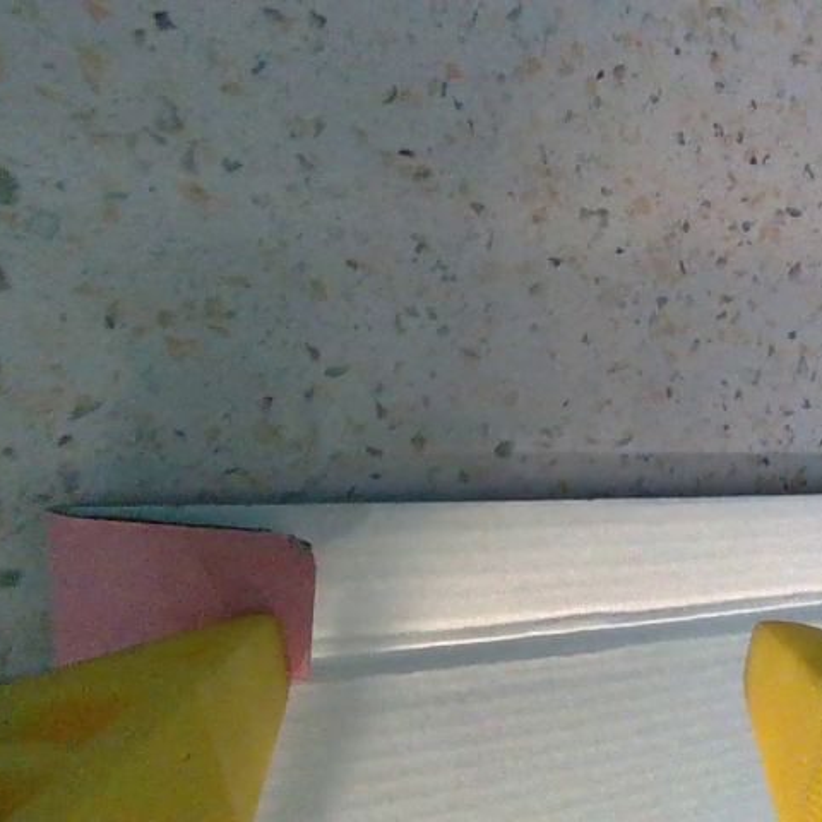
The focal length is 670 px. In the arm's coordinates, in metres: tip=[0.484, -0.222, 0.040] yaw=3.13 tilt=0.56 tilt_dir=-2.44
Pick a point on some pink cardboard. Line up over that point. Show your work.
Pink cardboard: pixel (134, 583)
Where the gripper would land: (452, 591)
Gap right in the picture: about -0.048 m
Gap up in the picture: about 0.010 m
Picture right, in the arm's axes = (cos(yaw), sin(yaw)) = (cos(3.13), sin(3.13)) = (-1.000, 0.012)
Picture up, in the arm's axes = (-sin(yaw), cos(yaw)) = (-0.012, -1.000)
Move = gap right * picture right + gap up * picture up = -0.048 * (-1.000, 0.012) + 0.010 * (-0.012, -1.000) = (0.048, -0.011) m
Target = tip + move = (0.484, -0.222) + (0.048, -0.011) = (0.532, -0.233) m
Distance to move = sqrt(0.048^2 + (-0.011)^2) = 0.049 m
Lined up before the move (within 0.02 m)? 0.049 >= 0.02, so no
